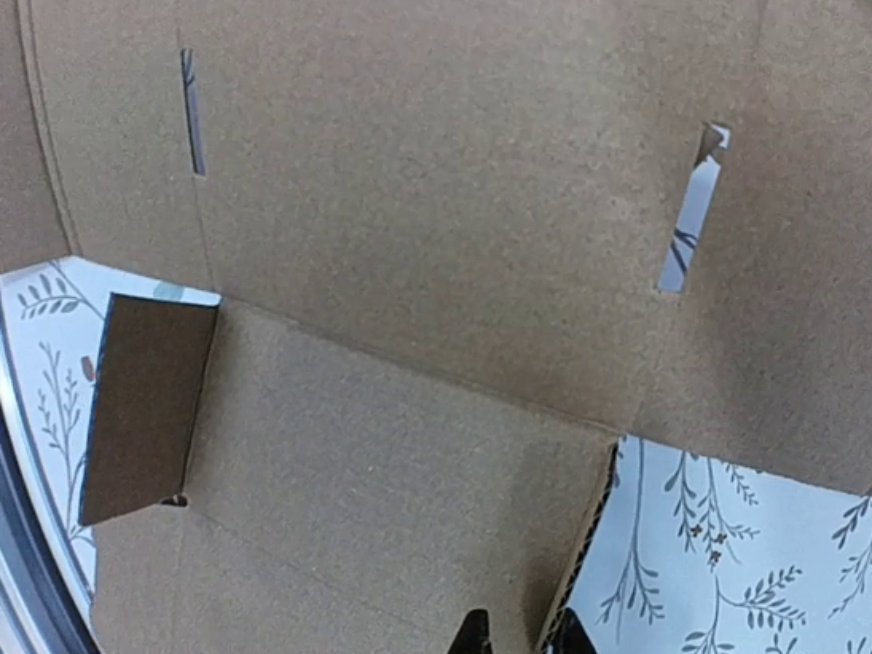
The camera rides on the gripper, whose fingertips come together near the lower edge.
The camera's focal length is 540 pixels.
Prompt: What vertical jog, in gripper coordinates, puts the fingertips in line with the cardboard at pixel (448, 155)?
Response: 8.0 cm up

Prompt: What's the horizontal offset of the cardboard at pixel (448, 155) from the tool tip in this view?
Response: 1.3 cm to the left

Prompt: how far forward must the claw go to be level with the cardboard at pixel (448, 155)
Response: 4.0 cm

